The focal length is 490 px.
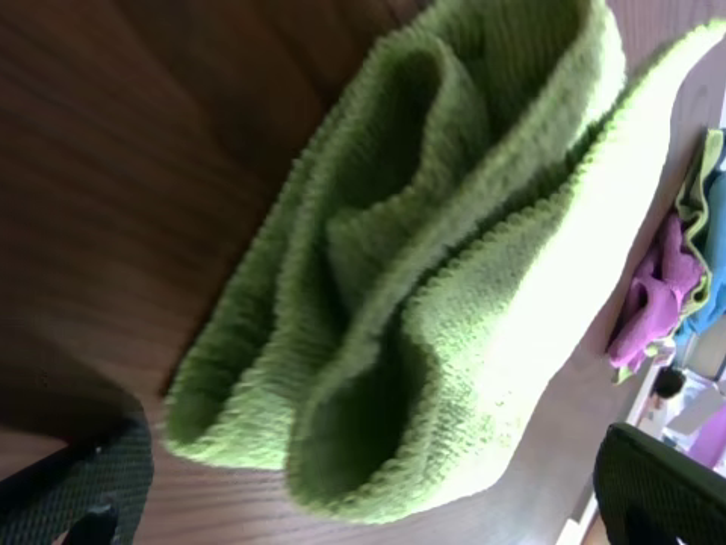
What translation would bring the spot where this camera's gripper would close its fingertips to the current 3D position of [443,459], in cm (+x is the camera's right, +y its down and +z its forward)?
(1.8, 0.7, 1.3)

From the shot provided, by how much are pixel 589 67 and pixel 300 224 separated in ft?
0.191

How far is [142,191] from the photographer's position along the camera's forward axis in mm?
80

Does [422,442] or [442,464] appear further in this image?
[442,464]

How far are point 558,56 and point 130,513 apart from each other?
0.381 feet

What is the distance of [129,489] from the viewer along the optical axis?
0.091 meters

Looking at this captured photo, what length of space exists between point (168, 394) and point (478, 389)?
75 millimetres

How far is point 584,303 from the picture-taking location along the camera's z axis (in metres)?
0.159

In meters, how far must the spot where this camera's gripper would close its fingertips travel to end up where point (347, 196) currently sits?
0.050

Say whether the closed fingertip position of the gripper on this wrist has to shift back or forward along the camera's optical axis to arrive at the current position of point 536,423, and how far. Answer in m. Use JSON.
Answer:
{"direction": "forward", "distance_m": 0.276}

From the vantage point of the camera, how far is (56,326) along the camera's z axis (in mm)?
77

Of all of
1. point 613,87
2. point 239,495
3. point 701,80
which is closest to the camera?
point 613,87

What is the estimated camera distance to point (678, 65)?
0.103 meters

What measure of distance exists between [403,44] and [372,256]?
43mm

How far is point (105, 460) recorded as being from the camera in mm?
83

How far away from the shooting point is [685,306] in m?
0.465

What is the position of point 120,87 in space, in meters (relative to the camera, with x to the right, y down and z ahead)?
(-0.036, -0.027, 0.072)

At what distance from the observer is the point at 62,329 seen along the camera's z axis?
3.09 inches

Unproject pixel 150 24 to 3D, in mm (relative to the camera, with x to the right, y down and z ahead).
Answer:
(-31, -37, 72)

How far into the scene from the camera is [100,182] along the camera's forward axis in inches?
2.94

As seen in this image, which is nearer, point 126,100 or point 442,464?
point 126,100

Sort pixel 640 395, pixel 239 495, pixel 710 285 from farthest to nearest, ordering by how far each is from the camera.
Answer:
pixel 640 395 → pixel 710 285 → pixel 239 495

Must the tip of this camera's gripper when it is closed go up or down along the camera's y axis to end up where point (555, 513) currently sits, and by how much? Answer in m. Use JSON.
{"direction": "down", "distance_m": 0.303}

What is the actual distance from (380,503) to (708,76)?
48.2 centimetres

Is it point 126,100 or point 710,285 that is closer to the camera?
point 126,100

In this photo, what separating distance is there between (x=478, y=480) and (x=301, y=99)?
0.122 metres

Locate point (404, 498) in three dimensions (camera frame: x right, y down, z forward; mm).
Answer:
(8, 41, 89)
